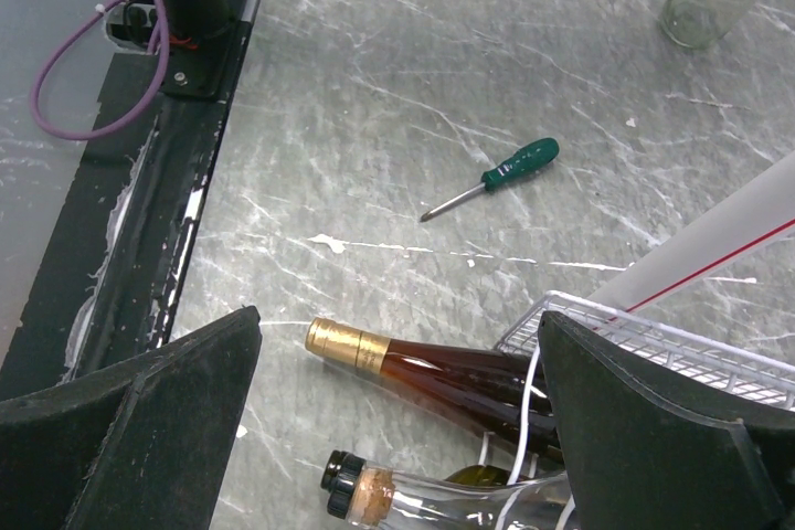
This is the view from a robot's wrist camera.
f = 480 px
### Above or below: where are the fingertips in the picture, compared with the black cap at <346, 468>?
above

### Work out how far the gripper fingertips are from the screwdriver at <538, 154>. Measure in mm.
374 mm

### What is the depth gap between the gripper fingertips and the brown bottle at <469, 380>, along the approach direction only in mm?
79 mm

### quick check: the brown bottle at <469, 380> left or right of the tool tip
right

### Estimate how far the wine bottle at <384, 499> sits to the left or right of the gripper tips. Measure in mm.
left by 9 mm

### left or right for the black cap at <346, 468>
left

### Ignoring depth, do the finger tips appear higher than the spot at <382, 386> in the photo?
yes

